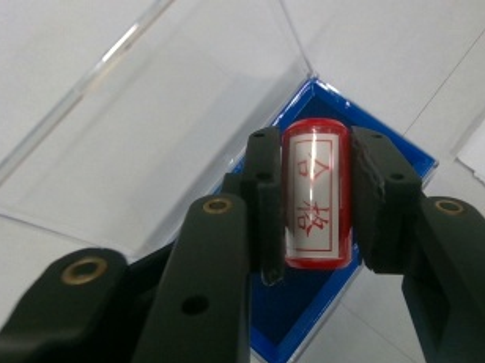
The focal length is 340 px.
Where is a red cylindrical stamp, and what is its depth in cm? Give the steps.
Location: (315, 139)
Endpoints: (316, 118), (316, 267)
Size in pixels = 267 - 118 = 149 px
Real size ~ 4.7 cm
Depth = focal length * real size / size in pixels = 340 * 4.7 / 149 = 10.7 cm
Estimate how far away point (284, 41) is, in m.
0.213
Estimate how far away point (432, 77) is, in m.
0.203
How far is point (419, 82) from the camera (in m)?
0.203
